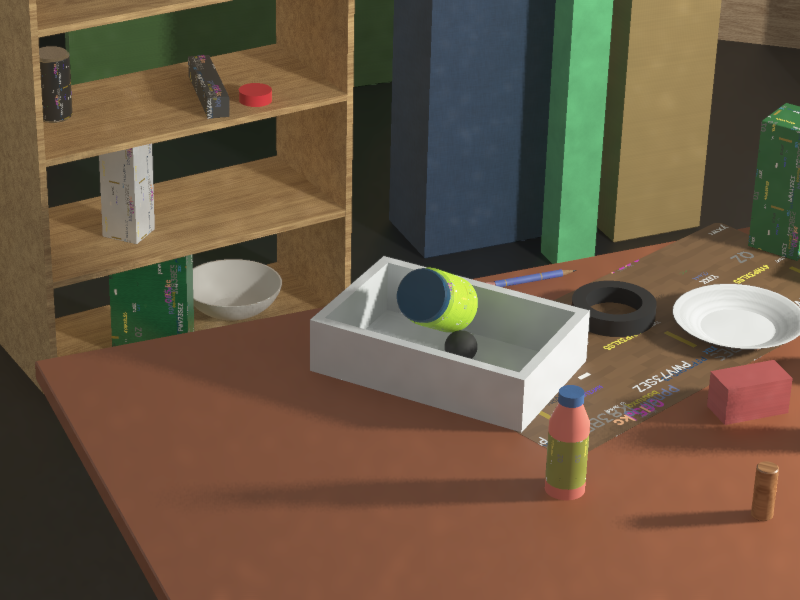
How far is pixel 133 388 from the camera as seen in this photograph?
281.8 centimetres

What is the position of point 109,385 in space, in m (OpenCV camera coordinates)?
(-0.368, 0.108, 2.823)

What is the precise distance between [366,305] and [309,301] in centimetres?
144.6

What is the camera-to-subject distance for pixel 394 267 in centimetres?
296.8

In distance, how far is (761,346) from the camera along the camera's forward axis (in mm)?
2917

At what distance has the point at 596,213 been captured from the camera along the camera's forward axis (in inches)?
178.11

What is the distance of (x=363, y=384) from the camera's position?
283.4 centimetres

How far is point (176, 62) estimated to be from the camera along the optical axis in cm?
511.0

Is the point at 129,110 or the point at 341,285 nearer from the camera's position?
the point at 129,110

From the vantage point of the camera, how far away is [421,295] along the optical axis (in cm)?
280.3

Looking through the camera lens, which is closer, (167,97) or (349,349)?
(349,349)

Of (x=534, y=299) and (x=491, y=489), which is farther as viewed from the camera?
(x=534, y=299)

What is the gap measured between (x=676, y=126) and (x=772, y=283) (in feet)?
4.977

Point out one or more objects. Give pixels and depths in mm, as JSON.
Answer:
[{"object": "cylinder", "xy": [764, 491], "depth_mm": 2570}]

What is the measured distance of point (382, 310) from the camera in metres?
2.992

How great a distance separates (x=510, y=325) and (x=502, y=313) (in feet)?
0.063

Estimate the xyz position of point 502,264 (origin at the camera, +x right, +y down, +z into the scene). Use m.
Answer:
(0.210, -0.073, 4.562)

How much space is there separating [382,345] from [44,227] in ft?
4.087
